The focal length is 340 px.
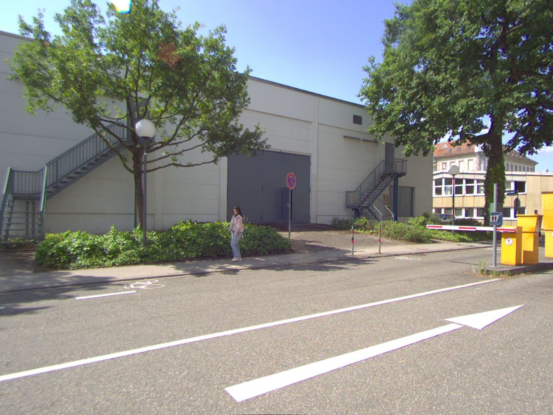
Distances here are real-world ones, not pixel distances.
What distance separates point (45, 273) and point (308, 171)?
16.2 m

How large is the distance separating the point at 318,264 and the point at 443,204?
3678 cm

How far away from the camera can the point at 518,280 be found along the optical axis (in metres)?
7.47

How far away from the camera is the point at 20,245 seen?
36.3 feet

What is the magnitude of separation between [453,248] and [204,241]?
33.9 feet

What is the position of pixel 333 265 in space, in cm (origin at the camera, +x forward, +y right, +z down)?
(961, 160, 158)

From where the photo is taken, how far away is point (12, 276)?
7.28m

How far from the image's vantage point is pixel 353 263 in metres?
10.1

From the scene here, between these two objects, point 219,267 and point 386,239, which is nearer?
point 219,267

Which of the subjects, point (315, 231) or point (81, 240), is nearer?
point (81, 240)

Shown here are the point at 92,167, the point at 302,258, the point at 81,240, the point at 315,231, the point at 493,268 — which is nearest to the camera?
the point at 493,268

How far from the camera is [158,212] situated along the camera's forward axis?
650 inches

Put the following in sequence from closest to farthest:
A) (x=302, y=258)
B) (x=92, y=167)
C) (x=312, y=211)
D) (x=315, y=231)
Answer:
1. (x=302, y=258)
2. (x=92, y=167)
3. (x=315, y=231)
4. (x=312, y=211)

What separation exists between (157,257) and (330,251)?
584cm

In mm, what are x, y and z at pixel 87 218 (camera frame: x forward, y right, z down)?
(14768, -8242, 445)

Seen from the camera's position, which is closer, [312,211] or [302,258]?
[302,258]

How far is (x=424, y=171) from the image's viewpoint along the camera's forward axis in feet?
92.5

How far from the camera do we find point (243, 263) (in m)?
9.56

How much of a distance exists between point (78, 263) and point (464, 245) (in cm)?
1508

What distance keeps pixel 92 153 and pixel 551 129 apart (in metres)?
26.1

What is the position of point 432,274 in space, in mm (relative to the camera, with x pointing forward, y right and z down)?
(8128, 3715, 1520)

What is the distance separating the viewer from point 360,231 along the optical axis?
18.1 m

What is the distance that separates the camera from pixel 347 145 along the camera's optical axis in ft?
77.2
